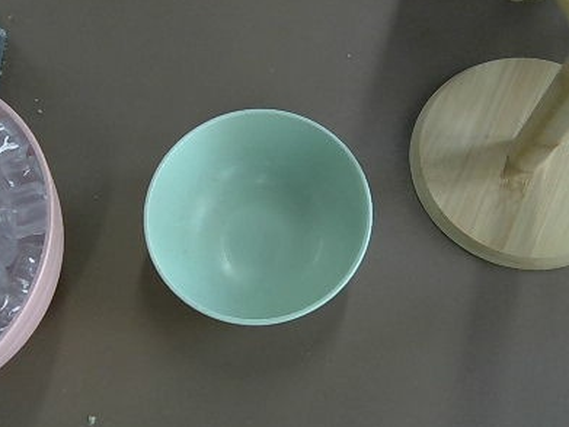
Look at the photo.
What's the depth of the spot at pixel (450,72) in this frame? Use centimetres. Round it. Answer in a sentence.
The estimated depth of the spot at pixel (450,72) from the camera is 48 centimetres.

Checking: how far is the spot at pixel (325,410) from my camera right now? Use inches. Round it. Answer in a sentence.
The spot at pixel (325,410) sits 16 inches from the camera.

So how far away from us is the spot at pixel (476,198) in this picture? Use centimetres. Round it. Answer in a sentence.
The depth of the spot at pixel (476,198) is 44 centimetres.

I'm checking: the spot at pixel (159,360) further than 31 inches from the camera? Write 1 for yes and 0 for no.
0

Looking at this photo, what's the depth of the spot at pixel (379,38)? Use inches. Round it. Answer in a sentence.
Relative to the camera, the spot at pixel (379,38) sits at a depth of 20 inches.

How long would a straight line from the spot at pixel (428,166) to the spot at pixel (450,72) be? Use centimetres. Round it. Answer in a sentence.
The spot at pixel (450,72) lies at a distance from the spot at pixel (428,166) of about 8 centimetres.

